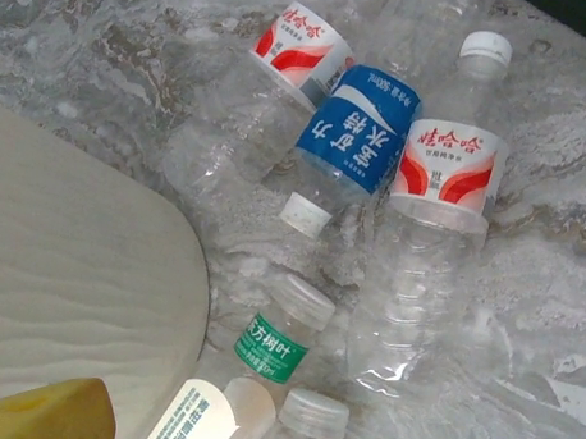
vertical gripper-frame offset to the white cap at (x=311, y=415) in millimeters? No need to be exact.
down: 158 millimeters

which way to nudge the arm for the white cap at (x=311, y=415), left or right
left

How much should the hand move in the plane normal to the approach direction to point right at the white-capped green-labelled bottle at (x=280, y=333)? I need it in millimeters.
left: 45 millimeters / down: 124 millimeters

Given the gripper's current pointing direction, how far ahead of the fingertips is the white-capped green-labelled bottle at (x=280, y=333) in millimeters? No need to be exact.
174 millimeters

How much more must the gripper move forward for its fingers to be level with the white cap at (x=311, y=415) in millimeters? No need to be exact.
142 millimeters

